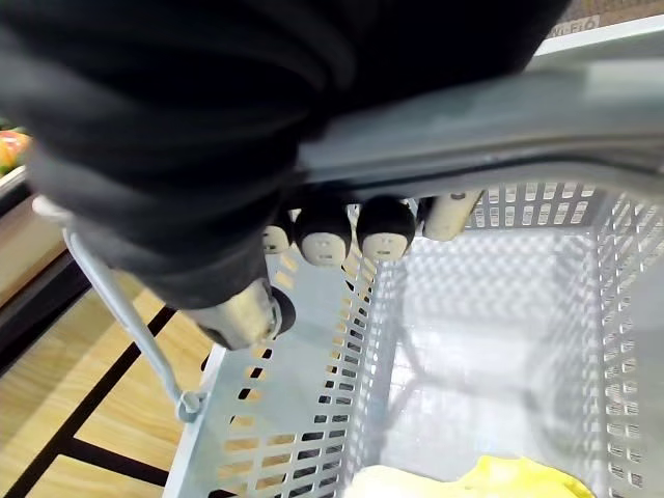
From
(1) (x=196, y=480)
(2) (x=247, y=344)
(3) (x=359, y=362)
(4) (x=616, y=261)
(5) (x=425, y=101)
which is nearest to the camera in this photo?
(5) (x=425, y=101)

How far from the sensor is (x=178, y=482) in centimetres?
16.6

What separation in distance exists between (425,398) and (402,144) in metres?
0.299

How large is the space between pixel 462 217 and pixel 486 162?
34 mm

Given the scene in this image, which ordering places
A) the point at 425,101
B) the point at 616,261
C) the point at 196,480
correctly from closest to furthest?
the point at 425,101 < the point at 196,480 < the point at 616,261

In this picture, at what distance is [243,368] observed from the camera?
7.96 inches

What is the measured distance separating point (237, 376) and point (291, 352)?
0.055m

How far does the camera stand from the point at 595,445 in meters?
0.240

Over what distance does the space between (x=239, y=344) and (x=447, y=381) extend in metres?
0.270

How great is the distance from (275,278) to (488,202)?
0.734ft

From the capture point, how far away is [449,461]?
0.910 feet

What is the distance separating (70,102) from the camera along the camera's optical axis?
39 millimetres

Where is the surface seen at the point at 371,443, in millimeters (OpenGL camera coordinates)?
(47, -177, -304)

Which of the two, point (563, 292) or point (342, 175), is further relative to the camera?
point (563, 292)

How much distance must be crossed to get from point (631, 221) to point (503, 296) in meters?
0.117

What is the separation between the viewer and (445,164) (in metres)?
0.066

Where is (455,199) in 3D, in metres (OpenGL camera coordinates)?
(0.037, 0.017, -0.087)

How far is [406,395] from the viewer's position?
312mm

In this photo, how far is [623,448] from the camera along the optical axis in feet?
0.685

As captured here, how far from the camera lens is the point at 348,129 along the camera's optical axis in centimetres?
6.7

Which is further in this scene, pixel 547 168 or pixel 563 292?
pixel 563 292

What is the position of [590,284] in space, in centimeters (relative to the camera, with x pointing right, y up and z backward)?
(24.3, -2.1, -28.3)
